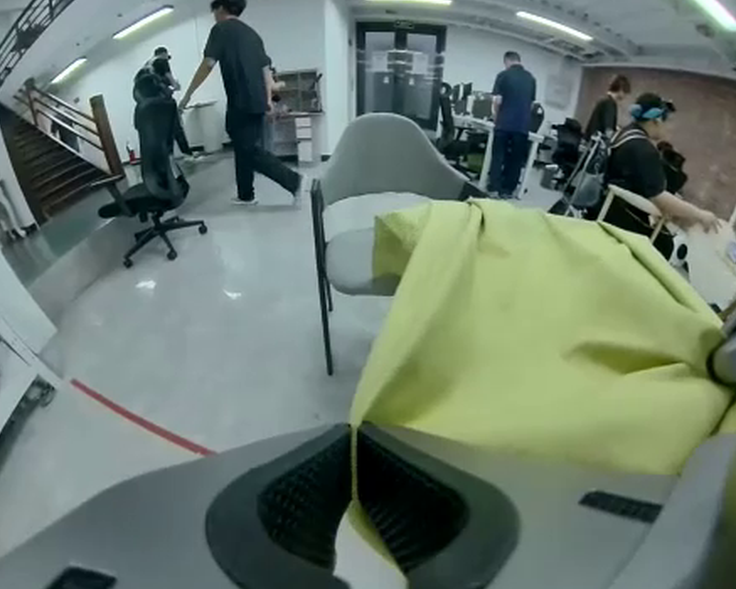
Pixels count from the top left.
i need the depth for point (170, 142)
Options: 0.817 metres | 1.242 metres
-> 1.242 metres
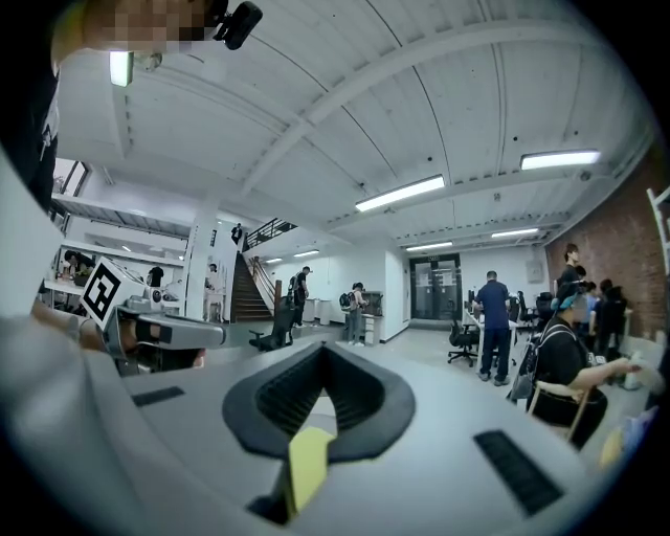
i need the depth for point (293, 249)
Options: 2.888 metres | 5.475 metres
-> 5.475 metres
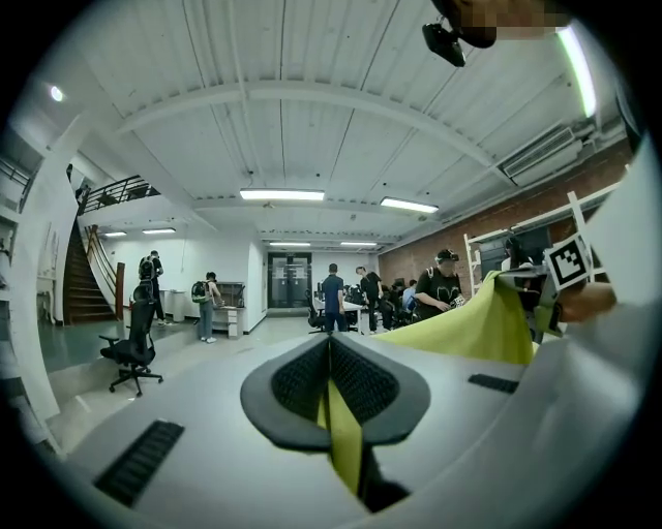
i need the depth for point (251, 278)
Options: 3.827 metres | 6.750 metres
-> 3.827 metres
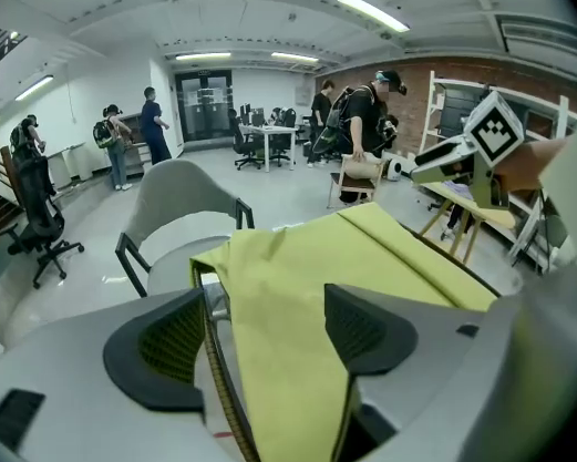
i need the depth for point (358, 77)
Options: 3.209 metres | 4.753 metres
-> 3.209 metres
